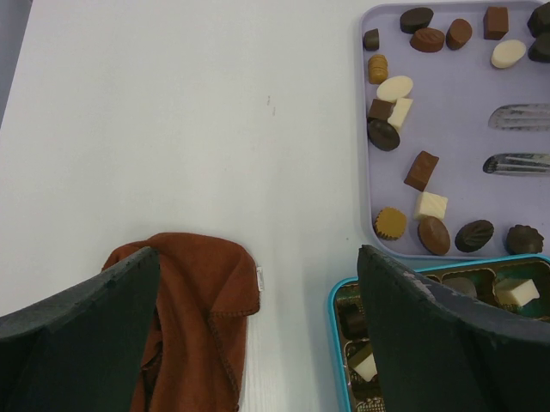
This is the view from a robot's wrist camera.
Give the depth of pixel (473, 247) relative to the camera. Use centimetres. No need to be exact.
=> Roughly 34 centimetres
Give the depth of pixel (27, 29) relative to the camera. Use centimetres. No need to be exact.
=> Roughly 49 centimetres
Give the depth of pixel (239, 338) relative to the camera. Use centimetres. No need to be exact.
=> Roughly 33 centimetres
